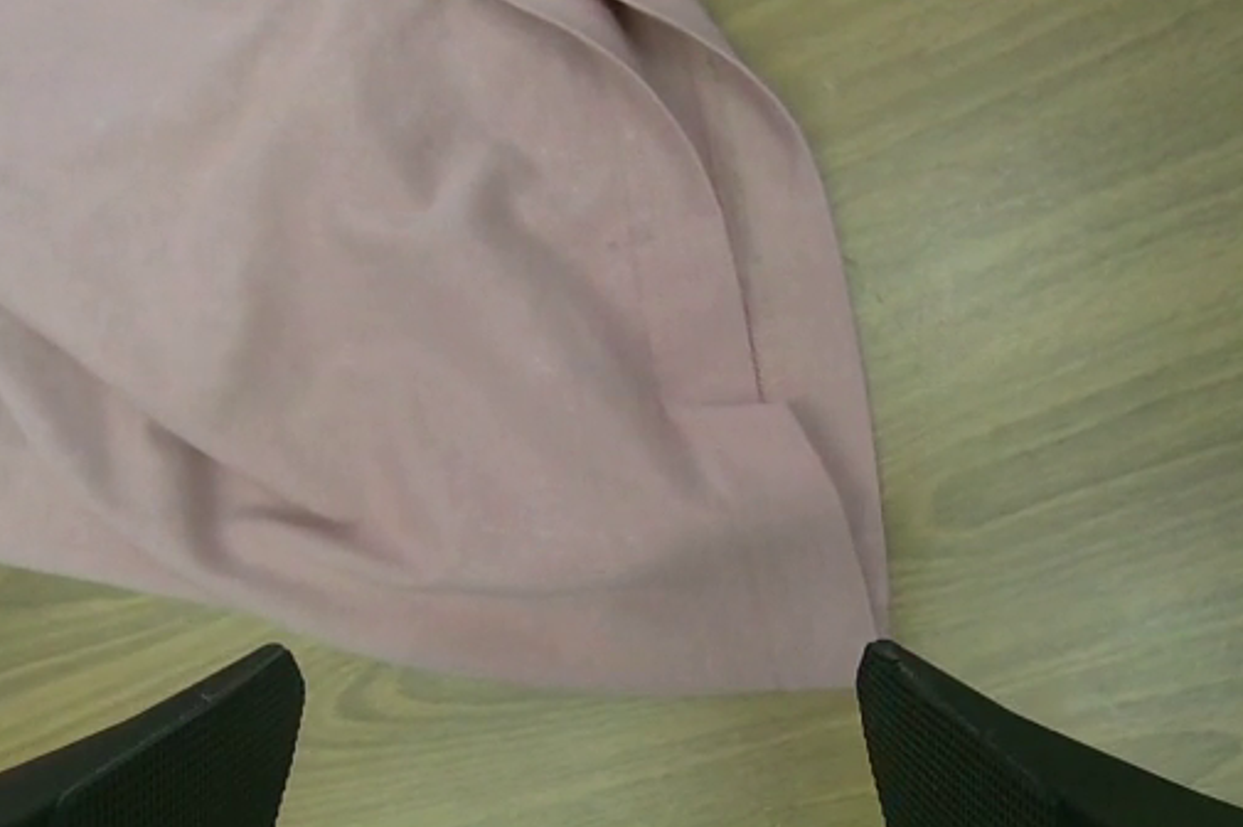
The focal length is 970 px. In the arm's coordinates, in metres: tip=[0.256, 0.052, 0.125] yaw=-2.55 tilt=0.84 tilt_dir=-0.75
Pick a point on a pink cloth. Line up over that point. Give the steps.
Pink cloth: at (367, 294)
Where the gripper would land: (689, 589)
Error right in the image: about -0.088 m
Error up in the image: about 0.081 m
Image right, in the arm's axes = (cos(yaw), sin(yaw)) = (cos(-2.55), sin(-2.55)) = (-0.830, -0.558)
Image up, in the arm's axes = (-sin(yaw), cos(yaw)) = (0.558, -0.830)
Move = error right * image right + error up * image up = -0.088 * (-0.830, -0.558) + 0.081 * (0.558, -0.830) = (0.118, -0.018) m
Target = tip + move = (0.256, 0.052) + (0.118, -0.018) = (0.374, 0.034) m
Distance to move = sqrt(0.118^2 + (-0.018)^2) = 0.119 m
Lined up to begin with (within 0.02 m)? 0.119 >= 0.02, so no
